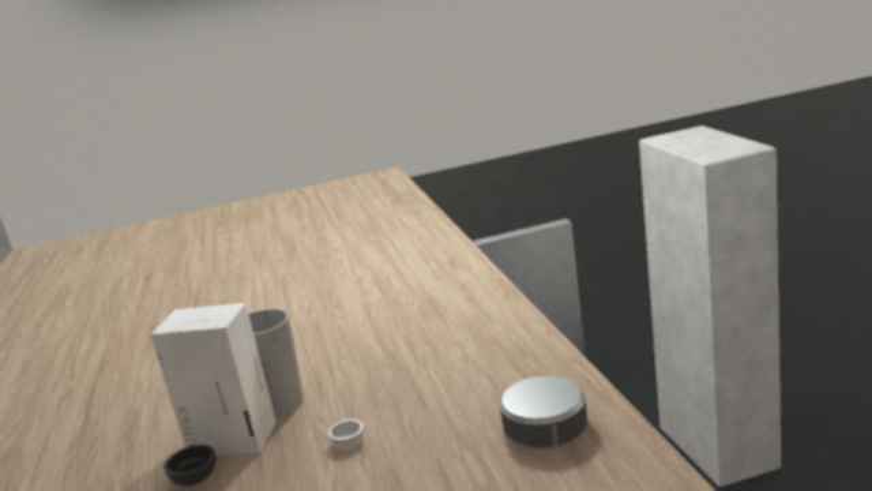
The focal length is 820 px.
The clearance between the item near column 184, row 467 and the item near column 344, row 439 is 11.6 cm.
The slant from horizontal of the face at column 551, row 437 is 90°.
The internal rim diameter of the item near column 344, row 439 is 3.1 cm.
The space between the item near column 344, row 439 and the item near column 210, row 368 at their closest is 7.5 cm.
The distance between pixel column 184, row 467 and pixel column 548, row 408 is 38.0 cm.
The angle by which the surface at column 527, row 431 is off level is 90°.
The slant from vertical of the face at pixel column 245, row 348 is 0°.
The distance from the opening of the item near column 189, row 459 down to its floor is 1.5 cm.
